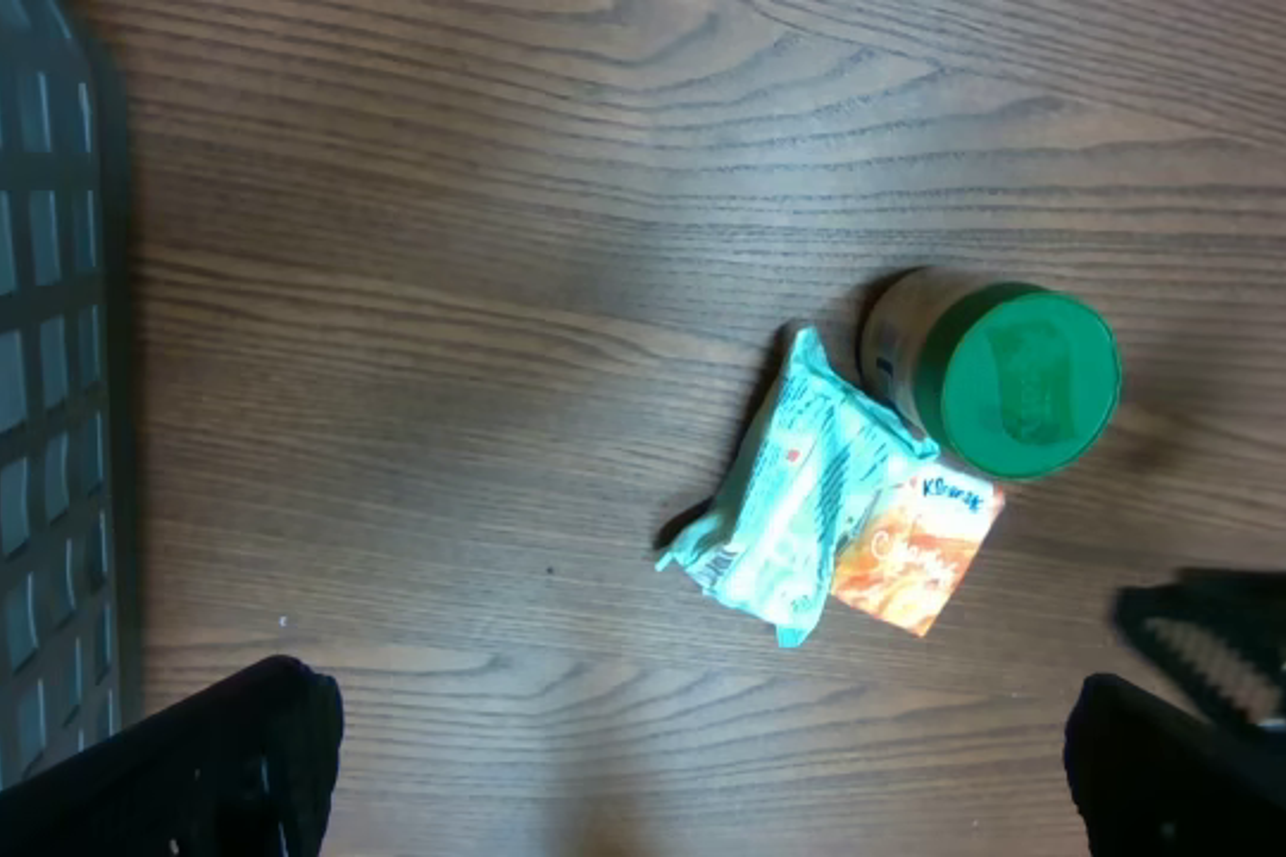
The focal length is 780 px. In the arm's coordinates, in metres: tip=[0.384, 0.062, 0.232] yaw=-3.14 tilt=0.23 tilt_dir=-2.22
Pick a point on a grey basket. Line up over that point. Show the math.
Grey basket: pixel (34, 201)
Spot straight below the gripper: (616, 357)
Error right in the picture ≈ -0.162 m
Error up in the picture ≈ 0.060 m
Picture right, in the arm's axes = (cos(yaw), sin(yaw)) = (cos(-3.14), sin(-3.14)) = (-1.000, -0.002)
Picture up, in the arm's axes = (-sin(yaw), cos(yaw)) = (0.002, -1.000)
Move = error right × picture right + error up × picture up = -0.162 × (-1.000, -0.002) + 0.060 × (0.002, -1.000) = (0.162, -0.060) m
Target = tip + move = (0.384, 0.062) + (0.162, -0.060) = (0.546, 0.002) m
Distance to move = √(0.162² + (-0.060)²) = 0.173 m
Lined up before moving (within 0.02 m)? 0.173 ≥ 0.02, so no
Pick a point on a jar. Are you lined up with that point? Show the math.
Jar: pixel (991, 360)
Spot straight below the gripper: (616, 357)
Error right in the picture ≈ 0.120 m
Error up in the picture ≈ 0.014 m
Picture right, in the arm's axes = (cos(yaw), sin(yaw)) = (cos(-3.14), sin(-3.14)) = (-1.000, -0.002)
Picture up, in the arm's axes = (-sin(yaw), cos(yaw)) = (0.002, -1.000)
Move = error right × picture right + error up × picture up = 0.120 × (-1.000, -0.002) + 0.014 × (0.002, -1.000) = (-0.120, -0.014) m
Target = tip + move = (0.384, 0.062) + (-0.120, -0.014) = (0.264, 0.048) m
Distance to move = √((-0.120)² + (-0.014)²) = 0.121 m
Lined up (within 0.02 m)? 0.121 ≥ 0.02, so no
